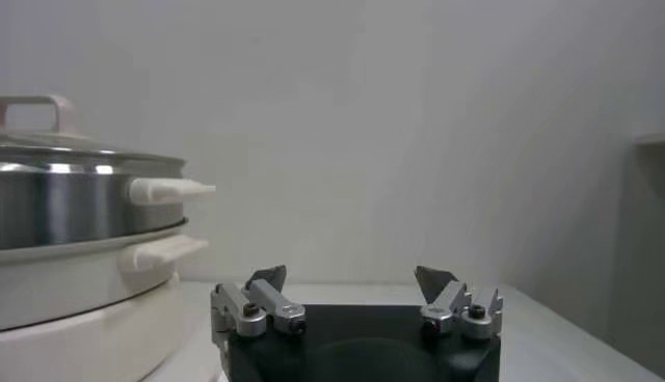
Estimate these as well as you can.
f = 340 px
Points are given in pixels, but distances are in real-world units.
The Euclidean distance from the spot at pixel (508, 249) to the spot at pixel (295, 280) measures 40.7 centimetres.
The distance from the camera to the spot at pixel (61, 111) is 34.4 centimetres.
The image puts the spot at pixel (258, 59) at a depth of 63.7 centimetres.
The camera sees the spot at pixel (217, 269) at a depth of 66.1 centimetres.
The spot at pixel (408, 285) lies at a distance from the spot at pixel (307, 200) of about 25.0 centimetres.
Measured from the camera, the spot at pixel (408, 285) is 63.8 centimetres away.
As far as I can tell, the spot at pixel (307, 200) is 64.6 centimetres from the camera.
